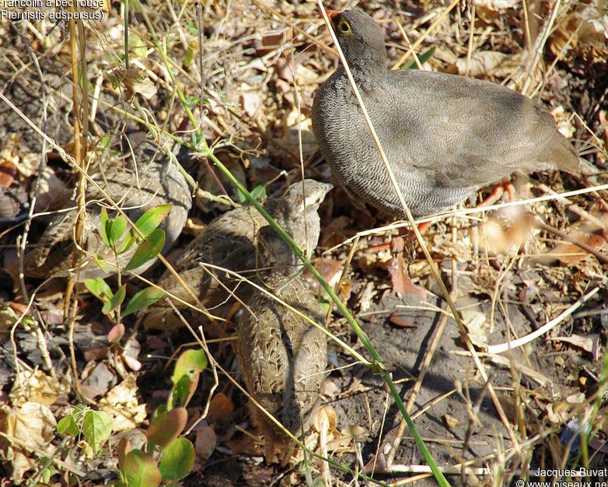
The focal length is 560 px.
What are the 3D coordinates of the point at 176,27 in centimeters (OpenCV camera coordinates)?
(-108, -183, 473)

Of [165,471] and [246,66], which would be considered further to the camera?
[246,66]

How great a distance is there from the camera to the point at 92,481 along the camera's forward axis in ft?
11.3

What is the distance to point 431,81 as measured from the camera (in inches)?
166

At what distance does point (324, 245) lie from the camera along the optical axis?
4621mm

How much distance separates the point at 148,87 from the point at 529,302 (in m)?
3.21

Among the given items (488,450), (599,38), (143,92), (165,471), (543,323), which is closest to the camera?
(165,471)

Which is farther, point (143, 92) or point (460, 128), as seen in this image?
point (460, 128)

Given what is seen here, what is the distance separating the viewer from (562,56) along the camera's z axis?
5.31 metres

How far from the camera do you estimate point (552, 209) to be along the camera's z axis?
16.0 feet

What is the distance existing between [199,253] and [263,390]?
132cm

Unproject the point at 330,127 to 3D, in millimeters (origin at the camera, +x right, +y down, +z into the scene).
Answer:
(191, -827, 3971)

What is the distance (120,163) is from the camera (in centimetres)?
452

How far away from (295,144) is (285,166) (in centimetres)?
25

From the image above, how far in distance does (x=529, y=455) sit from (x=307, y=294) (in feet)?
6.03

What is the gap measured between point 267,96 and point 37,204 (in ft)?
7.44

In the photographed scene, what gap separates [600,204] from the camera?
468 centimetres

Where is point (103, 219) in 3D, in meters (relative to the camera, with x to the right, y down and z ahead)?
(-1.07, -0.13, 2.97)

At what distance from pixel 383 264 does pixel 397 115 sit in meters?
1.16

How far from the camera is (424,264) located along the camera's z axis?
14.8 ft

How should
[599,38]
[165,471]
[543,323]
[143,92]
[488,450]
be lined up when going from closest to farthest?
[165,471] < [143,92] < [488,450] < [543,323] < [599,38]

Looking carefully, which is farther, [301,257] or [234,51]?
[234,51]

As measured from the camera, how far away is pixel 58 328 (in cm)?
403
